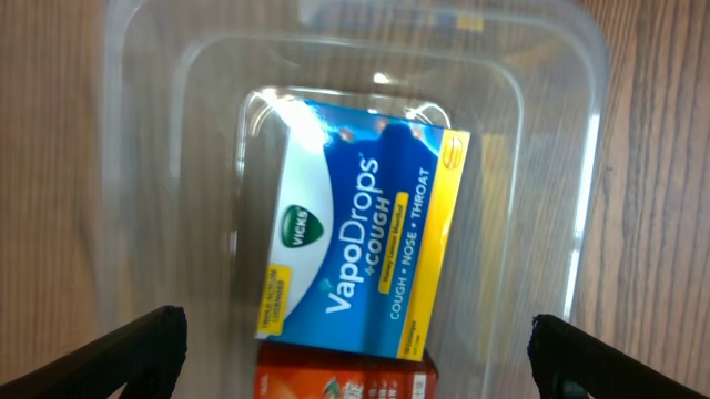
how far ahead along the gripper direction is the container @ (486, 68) Along the gripper's pointing direction, the container @ (486, 68) lies ahead of the fingertips by 13.2 cm.
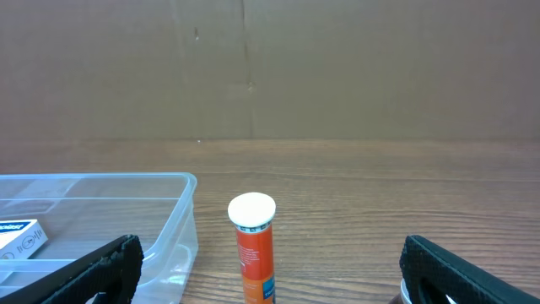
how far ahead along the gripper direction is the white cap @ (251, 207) Along the gripper's pointing direction, the white cap @ (251, 207) lies ahead of the fingertips by 9.2 cm.
